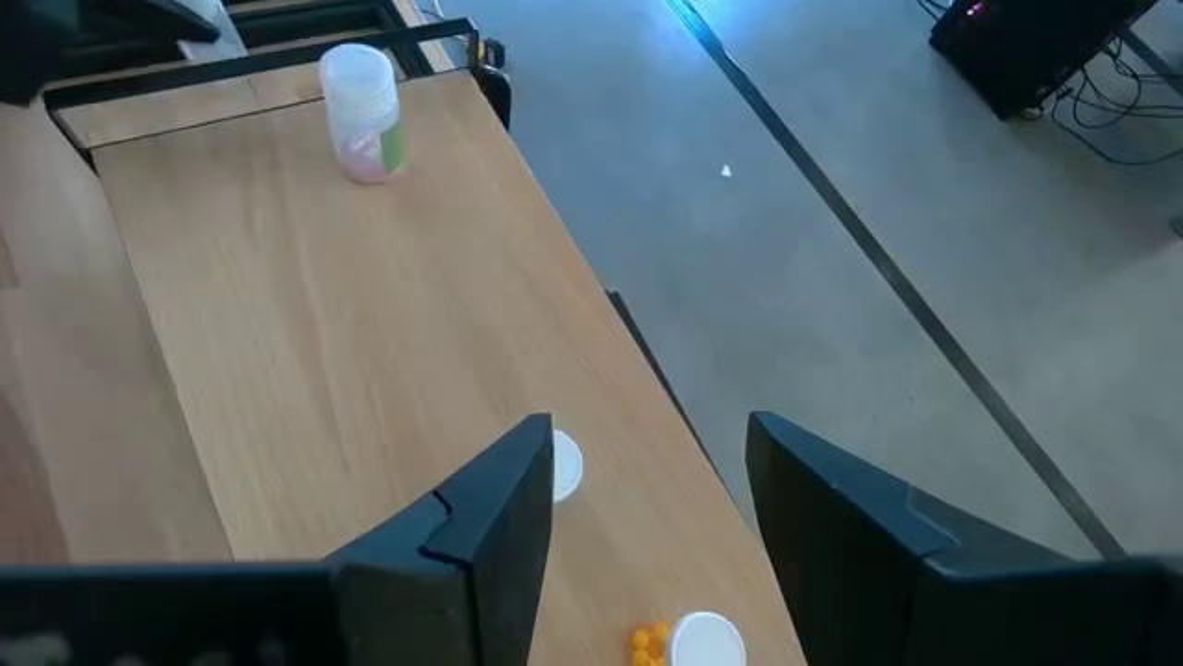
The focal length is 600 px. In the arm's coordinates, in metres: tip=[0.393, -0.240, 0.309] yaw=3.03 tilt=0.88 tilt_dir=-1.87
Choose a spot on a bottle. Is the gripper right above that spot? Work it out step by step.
Bottle: pixel (359, 89)
Where the gripper would land: (540, 561)
Offset right in the picture: about -0.103 m
Offset up in the picture: about 0.195 m
Picture right, in the arm's axes = (cos(yaw), sin(yaw)) = (cos(3.03), sin(3.03)) = (-0.994, 0.111)
Picture up, in the arm's axes = (-sin(yaw), cos(yaw)) = (-0.111, -0.994)
Move = offset right * picture right + offset up * picture up = -0.103 * (-0.994, 0.111) + 0.195 * (-0.111, -0.994) = (0.081, -0.205) m
Goal = tip + move = (0.393, -0.240) + (0.081, -0.205) = (0.474, -0.445) m
Distance to move = sqrt(0.081^2 + (-0.205)^2) = 0.220 m
Lined up (within 0.02 m)? 0.220 >= 0.02, so no
